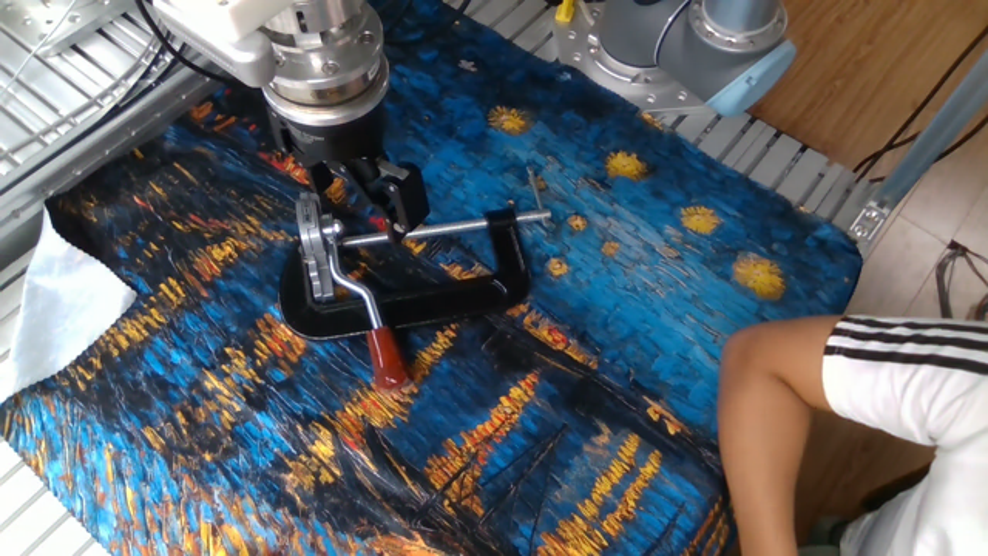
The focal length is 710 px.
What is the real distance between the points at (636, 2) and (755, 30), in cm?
16.6
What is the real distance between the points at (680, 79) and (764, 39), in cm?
12.5
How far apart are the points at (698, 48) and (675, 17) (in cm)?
6.2
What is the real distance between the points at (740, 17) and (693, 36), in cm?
7.0
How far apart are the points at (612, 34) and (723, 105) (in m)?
0.190
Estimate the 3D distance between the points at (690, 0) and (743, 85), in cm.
13.0
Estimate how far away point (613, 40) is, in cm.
97.1
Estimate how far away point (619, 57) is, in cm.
98.4
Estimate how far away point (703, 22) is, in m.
0.833
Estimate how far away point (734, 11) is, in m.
0.786
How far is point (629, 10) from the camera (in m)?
0.917
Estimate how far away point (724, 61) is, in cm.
84.1
